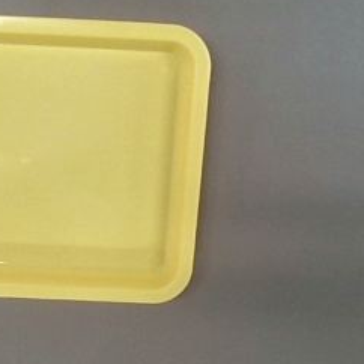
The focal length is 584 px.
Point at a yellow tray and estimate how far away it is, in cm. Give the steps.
Position in the image: (26, 24)
Edges: (14, 296), (26, 17)
Span in the image = √((26 − 14)² + (296 − 17)²) = 279 px
True span ≈ 26.5 cm
Distance from the camera = focal length × true span / span in the image = 584 × 26.5 / 279 = 55.5 cm
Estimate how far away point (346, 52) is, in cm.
53.9
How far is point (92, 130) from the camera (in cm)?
55.9
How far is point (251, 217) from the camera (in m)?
0.576
